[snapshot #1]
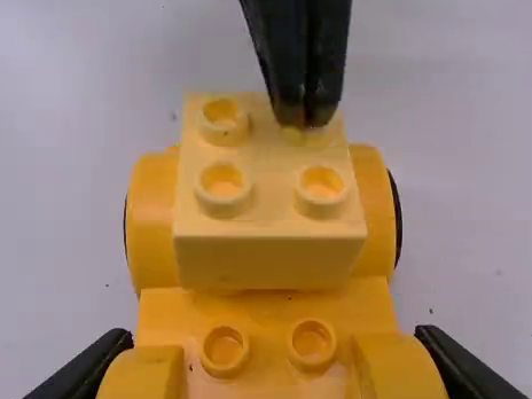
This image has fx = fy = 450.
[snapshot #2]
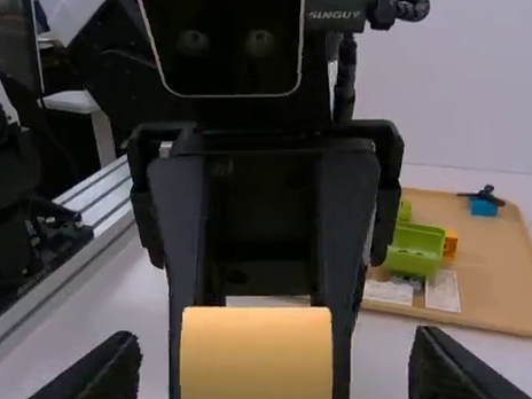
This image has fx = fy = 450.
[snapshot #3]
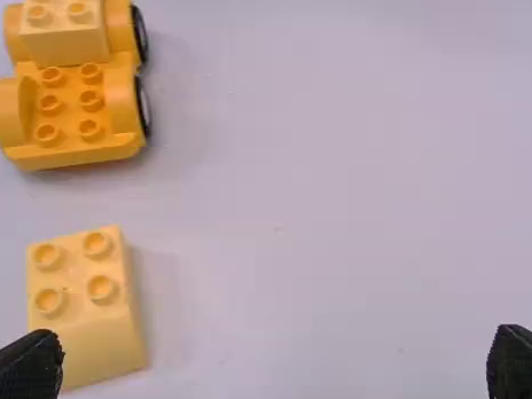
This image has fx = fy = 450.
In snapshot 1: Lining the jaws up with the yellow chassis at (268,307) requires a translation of 0.2 cm to the left and 1.2 cm up.
